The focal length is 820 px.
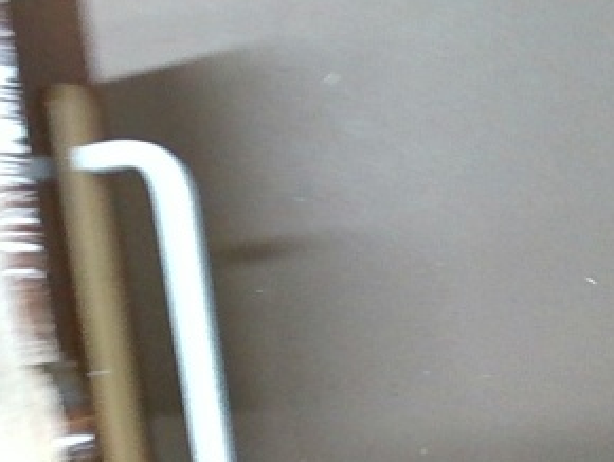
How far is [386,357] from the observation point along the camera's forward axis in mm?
389

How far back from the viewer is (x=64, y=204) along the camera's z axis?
9.20 inches

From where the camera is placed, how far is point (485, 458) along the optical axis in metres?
0.383

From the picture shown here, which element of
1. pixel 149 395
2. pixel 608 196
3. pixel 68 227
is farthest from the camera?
pixel 149 395

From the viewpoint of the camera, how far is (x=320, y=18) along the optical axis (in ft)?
1.285

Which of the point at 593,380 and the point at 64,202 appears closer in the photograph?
the point at 64,202

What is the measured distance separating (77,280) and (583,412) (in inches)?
9.66

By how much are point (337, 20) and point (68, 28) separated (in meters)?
0.161

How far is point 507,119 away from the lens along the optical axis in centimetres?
38.1

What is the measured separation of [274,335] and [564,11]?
18.8cm

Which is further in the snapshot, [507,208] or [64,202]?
[507,208]

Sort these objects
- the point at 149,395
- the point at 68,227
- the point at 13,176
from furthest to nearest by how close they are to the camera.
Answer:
1. the point at 149,395
2. the point at 68,227
3. the point at 13,176

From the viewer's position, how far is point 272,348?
0.395 metres

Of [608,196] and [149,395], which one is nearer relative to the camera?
[608,196]

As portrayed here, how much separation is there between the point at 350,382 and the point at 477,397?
2.24 inches

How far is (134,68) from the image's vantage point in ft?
1.324

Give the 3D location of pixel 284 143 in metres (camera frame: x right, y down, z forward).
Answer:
(-0.012, -0.040, 0.394)

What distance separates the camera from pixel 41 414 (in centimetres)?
21.0

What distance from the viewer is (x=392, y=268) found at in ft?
1.274

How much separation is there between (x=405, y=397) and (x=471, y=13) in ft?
0.565

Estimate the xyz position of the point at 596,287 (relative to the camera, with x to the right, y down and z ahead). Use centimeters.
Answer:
(12.2, 2.5, 37.7)

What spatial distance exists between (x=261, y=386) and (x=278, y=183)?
9.8 cm

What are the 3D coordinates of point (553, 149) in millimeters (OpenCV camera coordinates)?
(103, -34, 379)
